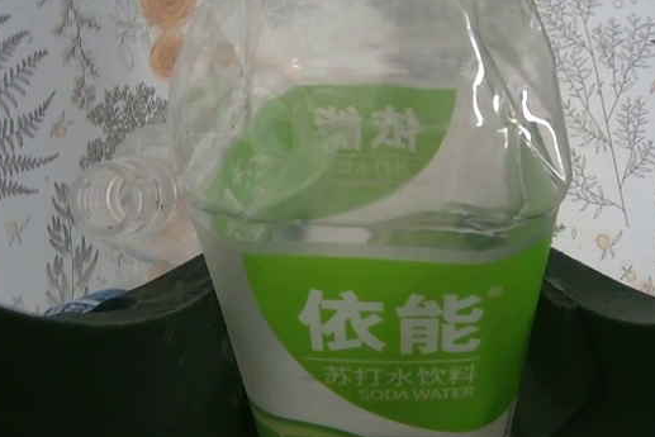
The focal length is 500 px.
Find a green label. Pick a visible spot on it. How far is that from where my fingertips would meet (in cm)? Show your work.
Where the fingertips would meet: at (388, 211), depth ≈ 14.9 cm
Green label: at (418, 343), depth ≈ 7.0 cm
Forward = object depth − fingertip depth = 7.0 − 14.9 = -7.9 cm
Right of the fingertips ≈ 0.4 cm
Down from the fingertips ≈ 0.9 cm
Straight-line distance = √(forward² + right² + down²) = √((-7.9)² + 0.4² + 0.9²) = 8.0 cm
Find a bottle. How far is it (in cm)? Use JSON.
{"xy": [126, 202], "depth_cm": 17.6}
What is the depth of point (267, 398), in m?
0.083
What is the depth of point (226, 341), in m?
0.082
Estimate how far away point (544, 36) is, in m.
0.325
